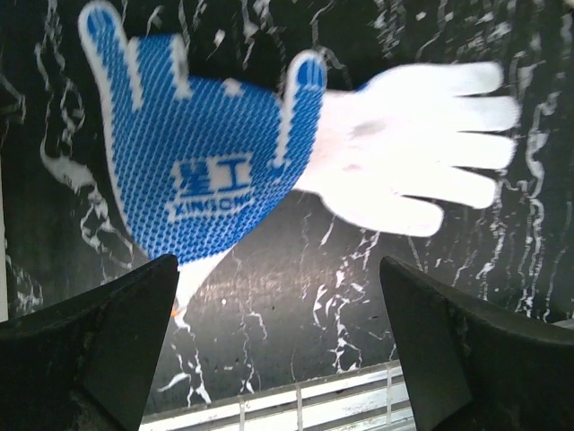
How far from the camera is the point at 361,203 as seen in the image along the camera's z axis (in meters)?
0.269

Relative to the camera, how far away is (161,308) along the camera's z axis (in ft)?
0.427

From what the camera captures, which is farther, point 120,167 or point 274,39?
point 274,39

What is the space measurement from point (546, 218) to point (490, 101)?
147 millimetres

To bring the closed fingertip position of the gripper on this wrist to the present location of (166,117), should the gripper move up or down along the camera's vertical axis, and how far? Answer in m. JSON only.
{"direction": "up", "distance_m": 0.071}

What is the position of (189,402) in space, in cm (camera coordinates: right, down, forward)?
(-6.7, 13.7, 26.0)

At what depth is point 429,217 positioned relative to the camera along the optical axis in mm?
292

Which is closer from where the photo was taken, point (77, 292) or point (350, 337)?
point (77, 292)

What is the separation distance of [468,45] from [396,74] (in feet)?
0.271

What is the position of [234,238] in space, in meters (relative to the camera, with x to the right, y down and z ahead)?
(-0.027, 0.012, 0.211)

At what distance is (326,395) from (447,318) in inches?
9.77

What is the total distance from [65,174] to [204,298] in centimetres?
11.9

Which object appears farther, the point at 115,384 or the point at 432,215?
the point at 432,215

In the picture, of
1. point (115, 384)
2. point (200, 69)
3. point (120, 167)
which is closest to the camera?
point (115, 384)

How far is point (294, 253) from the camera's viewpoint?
265 millimetres

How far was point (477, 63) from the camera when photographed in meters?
0.287

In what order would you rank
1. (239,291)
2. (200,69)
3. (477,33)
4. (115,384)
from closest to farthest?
1. (115,384)
2. (200,69)
3. (239,291)
4. (477,33)

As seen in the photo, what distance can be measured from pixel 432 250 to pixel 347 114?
0.483ft

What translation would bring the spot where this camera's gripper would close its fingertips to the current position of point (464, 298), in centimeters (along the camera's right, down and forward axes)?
(5.2, 0.3, -5.3)

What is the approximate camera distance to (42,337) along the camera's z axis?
6.6 cm

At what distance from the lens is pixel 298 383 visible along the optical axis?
28.9 cm

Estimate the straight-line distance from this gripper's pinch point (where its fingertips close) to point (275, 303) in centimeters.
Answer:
12.7

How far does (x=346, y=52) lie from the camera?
0.248 meters

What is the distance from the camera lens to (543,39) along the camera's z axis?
0.305 metres

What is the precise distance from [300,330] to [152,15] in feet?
0.786

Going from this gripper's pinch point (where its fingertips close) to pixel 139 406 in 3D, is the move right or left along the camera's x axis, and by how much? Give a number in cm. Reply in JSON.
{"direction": "left", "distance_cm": 4.4}

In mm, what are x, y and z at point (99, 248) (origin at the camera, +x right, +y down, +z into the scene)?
(-113, 19, 219)
